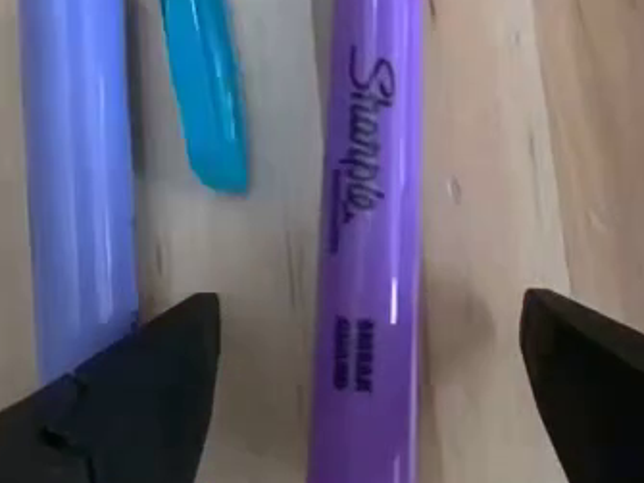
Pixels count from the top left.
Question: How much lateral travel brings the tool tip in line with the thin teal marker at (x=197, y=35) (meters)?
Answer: left by 0.03

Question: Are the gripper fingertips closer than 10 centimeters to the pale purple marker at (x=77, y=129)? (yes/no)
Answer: yes

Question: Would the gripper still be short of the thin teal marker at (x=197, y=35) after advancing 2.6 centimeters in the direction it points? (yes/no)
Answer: no

